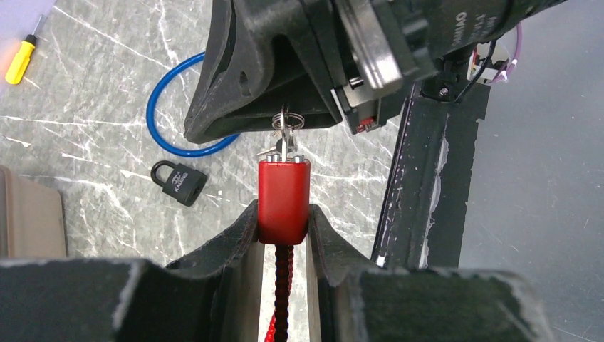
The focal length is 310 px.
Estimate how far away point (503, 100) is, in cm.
51.9
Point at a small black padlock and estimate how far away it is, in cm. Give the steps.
Pixel: (183, 184)
Edges: (168, 194), (183, 165)
Apparent size = sqrt((183 - 168)^2 + (194 - 165)^2) = 33 px
Actual size ≈ 5.0 cm
Distance = focal length * actual size / apparent size = 310 * 5.0 / 33 = 47.0 cm
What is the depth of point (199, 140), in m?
0.16
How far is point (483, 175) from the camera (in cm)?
48.7
